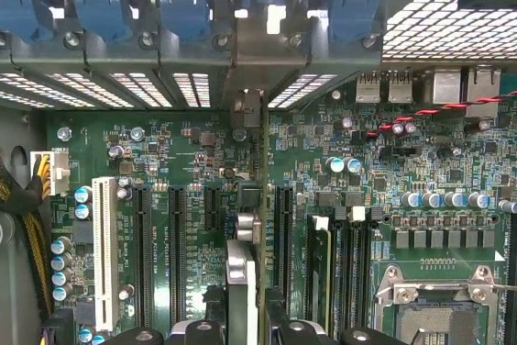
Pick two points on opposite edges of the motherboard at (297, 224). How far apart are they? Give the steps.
True span ≈ 27.5 cm
Opposite edges: (50, 206), (508, 240)
Span in the image = √((508 − 50)² + (240 − 206)²) = 459 px
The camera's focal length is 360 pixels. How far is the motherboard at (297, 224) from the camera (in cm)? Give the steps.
Distance from the camera = focal length × true span ÷ span in the image = 360 × 27.5 ÷ 459 = 21.6 cm
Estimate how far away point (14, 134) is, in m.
0.184
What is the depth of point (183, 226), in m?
0.211
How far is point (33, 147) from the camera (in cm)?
20.3
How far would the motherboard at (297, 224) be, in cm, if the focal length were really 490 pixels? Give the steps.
Distance from the camera = focal length × true span ÷ span in the image = 490 × 27.5 ÷ 459 = 29.4 cm
